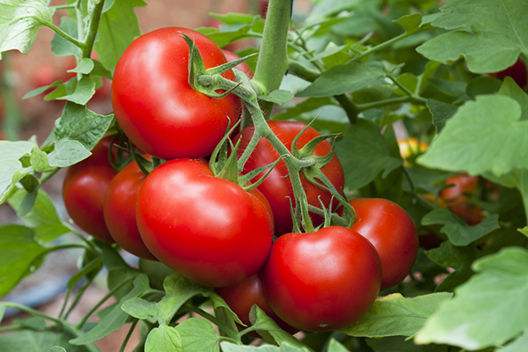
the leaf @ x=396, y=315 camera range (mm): 491
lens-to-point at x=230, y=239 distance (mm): 459
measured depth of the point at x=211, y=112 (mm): 490
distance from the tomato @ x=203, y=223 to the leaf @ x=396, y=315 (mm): 130
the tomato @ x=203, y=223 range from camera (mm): 455
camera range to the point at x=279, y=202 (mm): 506
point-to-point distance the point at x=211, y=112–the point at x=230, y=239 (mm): 80
